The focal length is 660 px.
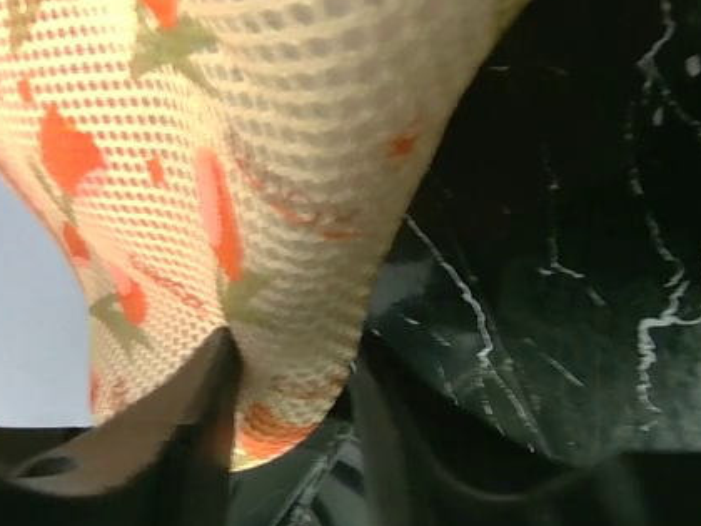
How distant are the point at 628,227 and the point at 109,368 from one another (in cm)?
14.8

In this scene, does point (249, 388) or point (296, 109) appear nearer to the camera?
point (296, 109)

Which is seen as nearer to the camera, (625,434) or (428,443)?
(428,443)

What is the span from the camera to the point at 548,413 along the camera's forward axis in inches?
6.04

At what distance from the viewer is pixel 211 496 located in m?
0.087

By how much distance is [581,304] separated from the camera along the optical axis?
4.93 inches

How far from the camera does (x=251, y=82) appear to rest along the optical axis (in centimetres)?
8.4

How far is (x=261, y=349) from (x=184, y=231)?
0.098ft

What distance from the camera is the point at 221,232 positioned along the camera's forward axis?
0.375ft

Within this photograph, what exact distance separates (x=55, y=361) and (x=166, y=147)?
0.623m

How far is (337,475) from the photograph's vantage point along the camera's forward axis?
328 millimetres

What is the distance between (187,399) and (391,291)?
9.1cm

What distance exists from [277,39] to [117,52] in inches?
2.31

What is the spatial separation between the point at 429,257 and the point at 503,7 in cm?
8.5

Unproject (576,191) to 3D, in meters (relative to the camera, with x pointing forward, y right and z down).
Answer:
(0.111, 0.037, -0.012)

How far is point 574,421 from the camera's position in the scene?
14.7 cm

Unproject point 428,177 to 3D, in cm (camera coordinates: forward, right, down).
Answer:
(14.1, 1.6, -1.8)

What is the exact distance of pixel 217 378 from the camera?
0.368 ft

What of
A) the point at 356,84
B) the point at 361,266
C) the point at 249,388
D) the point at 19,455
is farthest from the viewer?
the point at 19,455

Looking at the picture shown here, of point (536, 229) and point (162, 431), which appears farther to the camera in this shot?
point (536, 229)

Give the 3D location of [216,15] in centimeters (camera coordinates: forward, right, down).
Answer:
(7.8, -1.6, -3.0)

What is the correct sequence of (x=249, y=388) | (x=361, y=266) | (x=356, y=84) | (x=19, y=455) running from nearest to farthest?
(x=356, y=84)
(x=361, y=266)
(x=249, y=388)
(x=19, y=455)

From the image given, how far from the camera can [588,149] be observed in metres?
0.105
